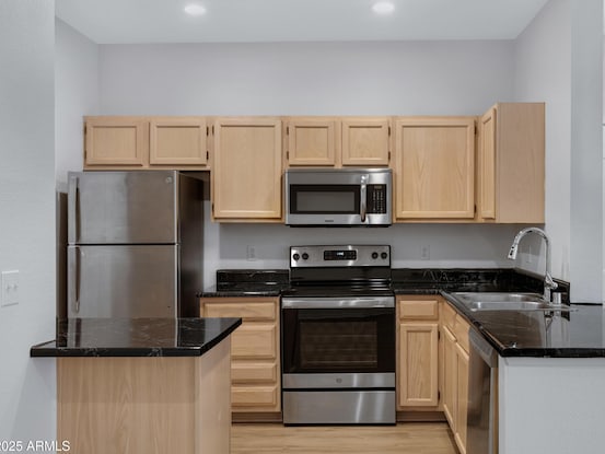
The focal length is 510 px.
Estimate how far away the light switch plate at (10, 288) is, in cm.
153.8
